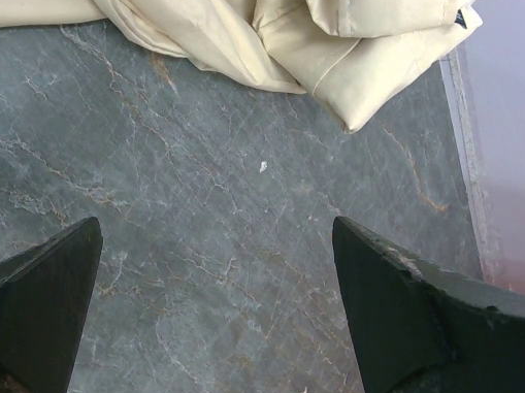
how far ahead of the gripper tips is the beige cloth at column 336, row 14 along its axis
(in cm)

Around 15.3 cm to go.

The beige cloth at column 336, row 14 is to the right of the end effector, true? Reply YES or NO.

YES

